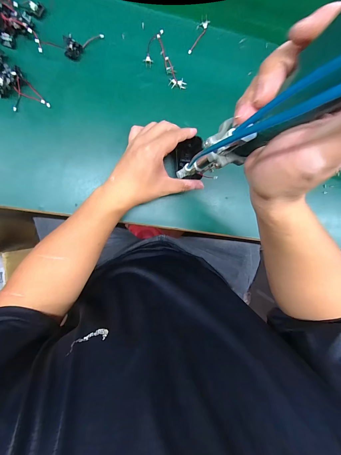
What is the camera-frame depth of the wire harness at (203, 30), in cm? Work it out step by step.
Edge pixels: (207, 19), (189, 54)
Physical size across the line of sight: about 6.5 cm
Size in the image = sqrt((207 - 189)^2 + (54 - 19)^2) = 39 px
Focal length: about 230 px
Depth = focal length * physical size / size in the image = 230 * 6.5 / 39 = 38.3 cm
